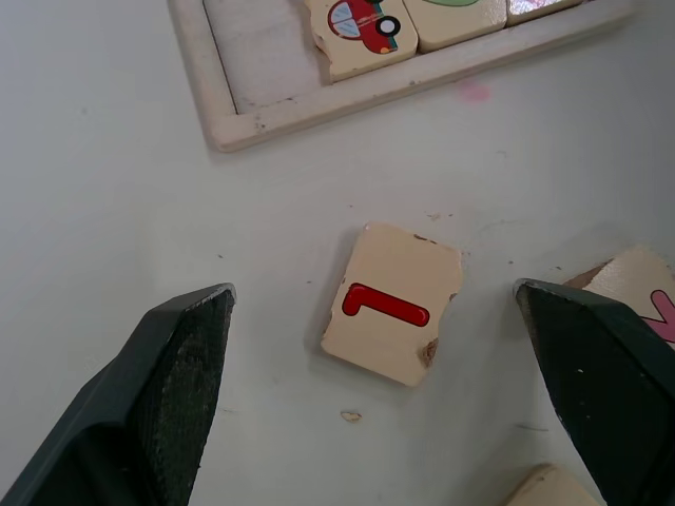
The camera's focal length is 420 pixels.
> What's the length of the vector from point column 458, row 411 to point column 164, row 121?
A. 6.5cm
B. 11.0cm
B
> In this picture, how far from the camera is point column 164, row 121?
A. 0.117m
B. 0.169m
A
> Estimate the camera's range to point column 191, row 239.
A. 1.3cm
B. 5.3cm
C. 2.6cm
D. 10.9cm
D
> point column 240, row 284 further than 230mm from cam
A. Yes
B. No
B
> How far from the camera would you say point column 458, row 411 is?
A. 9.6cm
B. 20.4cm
A
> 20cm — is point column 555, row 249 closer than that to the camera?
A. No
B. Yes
B
